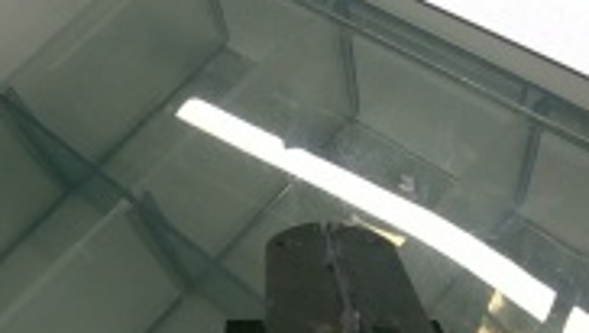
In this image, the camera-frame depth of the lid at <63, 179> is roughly 18.2 cm.
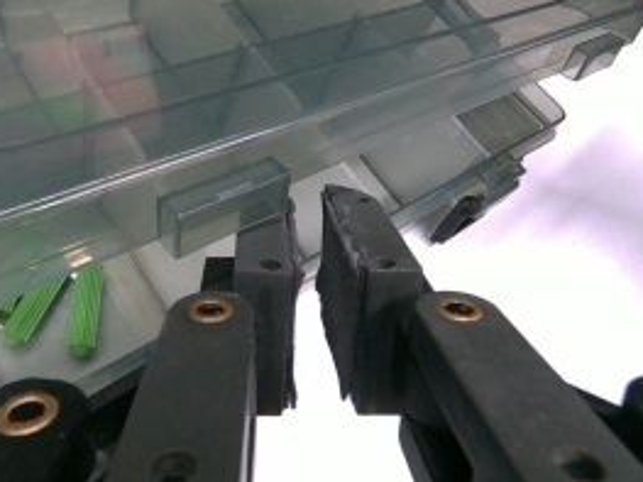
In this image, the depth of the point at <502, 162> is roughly 17.7 cm.
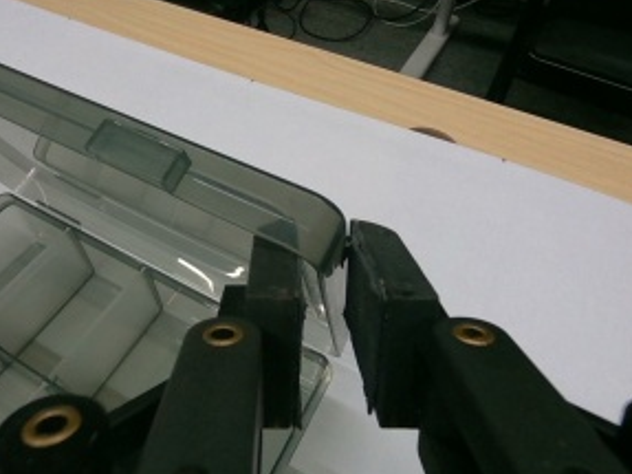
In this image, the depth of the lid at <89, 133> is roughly 10.6 cm.
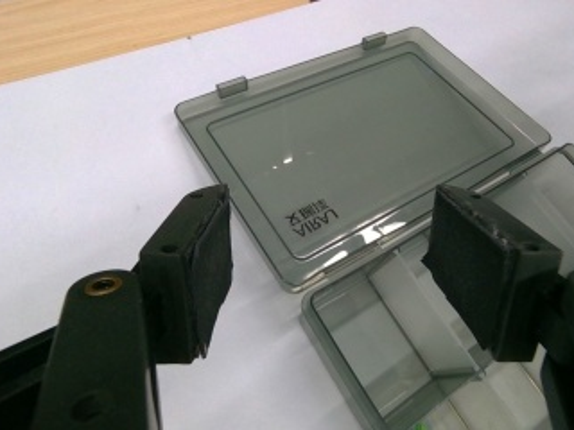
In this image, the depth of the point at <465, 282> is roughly 9.0 cm.
